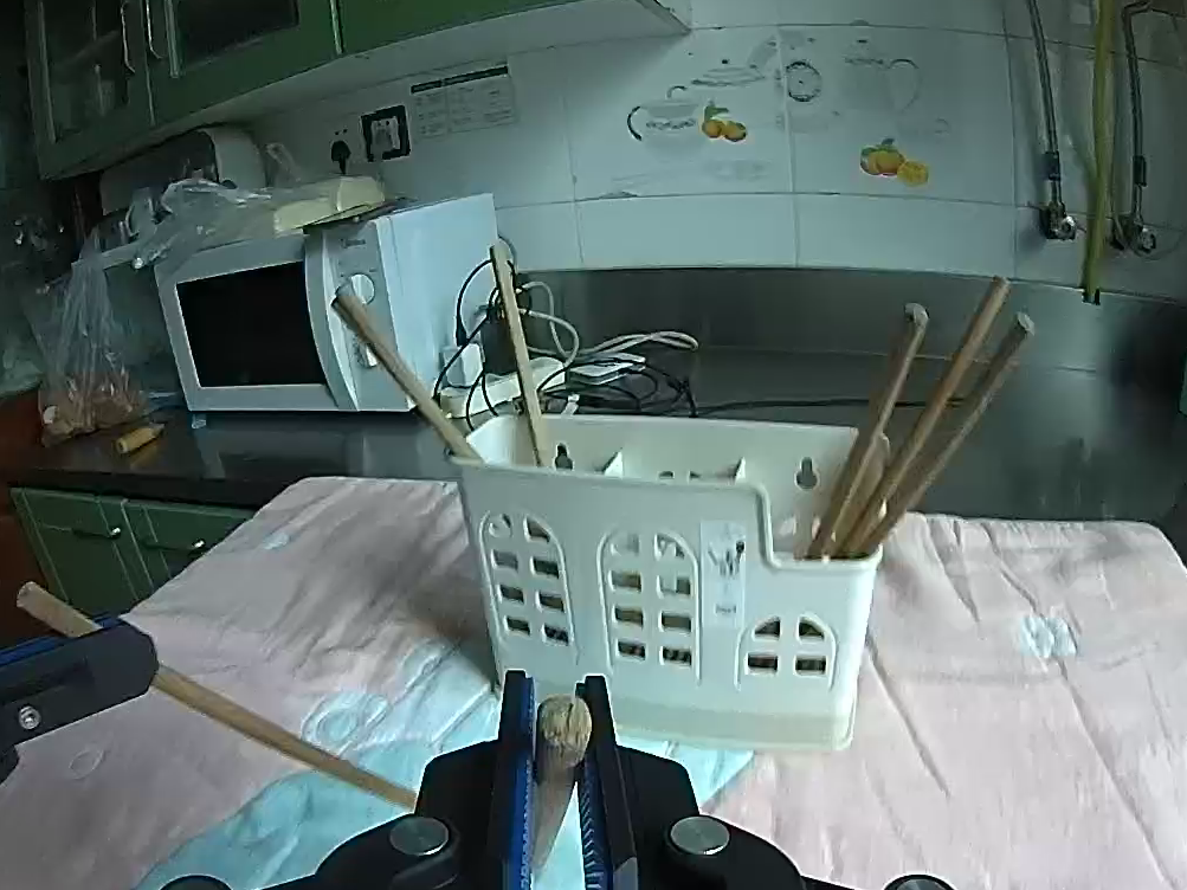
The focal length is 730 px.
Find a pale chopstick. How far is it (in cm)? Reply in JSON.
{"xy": [839, 517], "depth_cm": 26.1}
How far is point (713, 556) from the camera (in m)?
0.296
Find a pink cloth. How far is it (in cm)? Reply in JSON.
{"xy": [1063, 747], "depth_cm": 28.7}
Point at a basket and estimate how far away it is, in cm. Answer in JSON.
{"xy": [642, 560], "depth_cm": 31.0}
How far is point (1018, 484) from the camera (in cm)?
57.0
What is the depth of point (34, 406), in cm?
110.4
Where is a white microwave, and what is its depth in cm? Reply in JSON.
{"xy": [253, 326], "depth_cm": 91.6}
